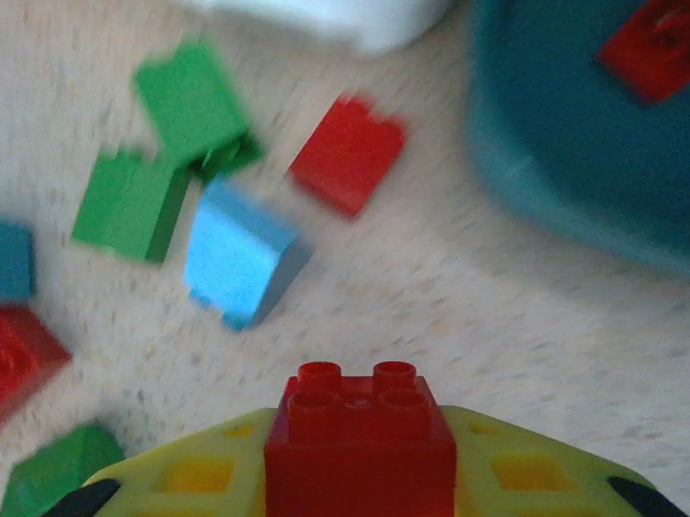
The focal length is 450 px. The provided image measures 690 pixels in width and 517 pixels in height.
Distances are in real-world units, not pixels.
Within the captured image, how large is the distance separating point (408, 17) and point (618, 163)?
10.2cm

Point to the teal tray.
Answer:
(556, 159)

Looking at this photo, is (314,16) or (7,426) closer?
(314,16)

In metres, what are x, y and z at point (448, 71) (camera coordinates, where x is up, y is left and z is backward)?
(0.078, -0.043, -0.186)

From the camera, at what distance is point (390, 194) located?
7.19 inches

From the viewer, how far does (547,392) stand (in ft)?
0.566

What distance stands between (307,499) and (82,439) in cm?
13.1

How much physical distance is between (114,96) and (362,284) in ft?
0.437

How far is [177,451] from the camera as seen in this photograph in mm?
71

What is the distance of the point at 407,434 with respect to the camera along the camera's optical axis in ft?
0.239

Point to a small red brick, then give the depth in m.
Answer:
[360, 443], 0.072 m

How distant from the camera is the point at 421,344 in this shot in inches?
6.94

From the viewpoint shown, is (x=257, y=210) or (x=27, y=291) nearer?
(x=257, y=210)

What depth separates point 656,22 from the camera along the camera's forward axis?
16.6 cm

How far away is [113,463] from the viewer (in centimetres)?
16.9

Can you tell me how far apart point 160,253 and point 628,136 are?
0.194 m

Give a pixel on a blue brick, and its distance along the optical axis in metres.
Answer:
(240, 267), 0.144 metres

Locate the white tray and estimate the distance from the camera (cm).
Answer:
[329, 6], 14.6 cm

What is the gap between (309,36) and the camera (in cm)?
17.5

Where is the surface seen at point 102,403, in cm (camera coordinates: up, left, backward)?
(-5.9, 9.8, -17.9)

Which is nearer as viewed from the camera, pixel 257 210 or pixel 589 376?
pixel 257 210
